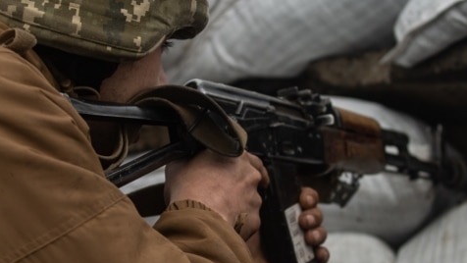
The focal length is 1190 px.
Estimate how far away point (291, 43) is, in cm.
201.2
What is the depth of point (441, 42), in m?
1.88
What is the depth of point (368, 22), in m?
1.97
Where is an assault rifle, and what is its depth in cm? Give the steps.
Location: (289, 165)
Opposite edges: (70, 98), (455, 186)
Apparent size = √((455 − 70)² + (186 − 98)²) = 395 px
Actual size ≈ 47.2 cm
Depth = focal length × actual size / apparent size = 1190 × 47.2 / 395 = 142.2 cm
